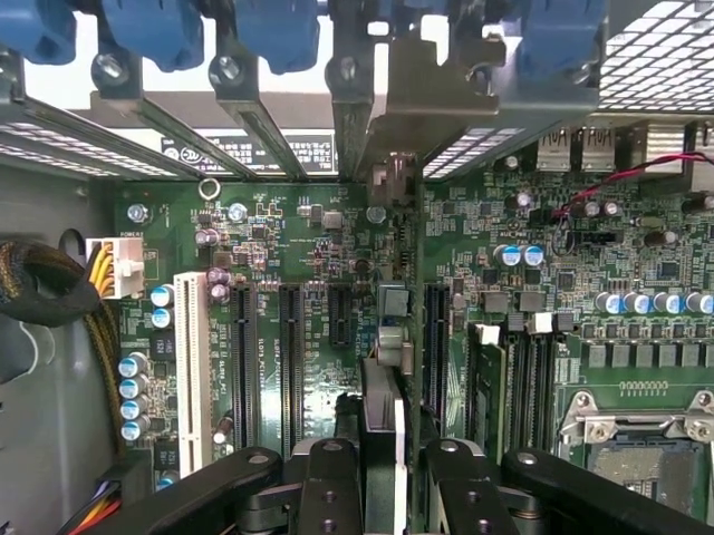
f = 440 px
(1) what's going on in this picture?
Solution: a black gripper is holding a circuit card upright inside an open computer case, over a green motherboard with slots, capacitors and cables.
(2) Checking: how far is the spot at pixel <273, 47> from my camera right now?
Solution: About 0.067 metres.
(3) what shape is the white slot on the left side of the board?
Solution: it's a long, narrow rectangle.
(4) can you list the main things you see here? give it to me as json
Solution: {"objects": ["green motherboard", "black gripper", "circuit card", "white expansion slot", "black expansion slots", "capacitors", "cpu socket", "power connector", "cables", "metal case", "blue plastic clips"]}
(5) Let me know the depth of the green motherboard located at <626, 280>.
Solution: About 0.191 metres.
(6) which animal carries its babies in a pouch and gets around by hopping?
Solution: a kangaroo does that.
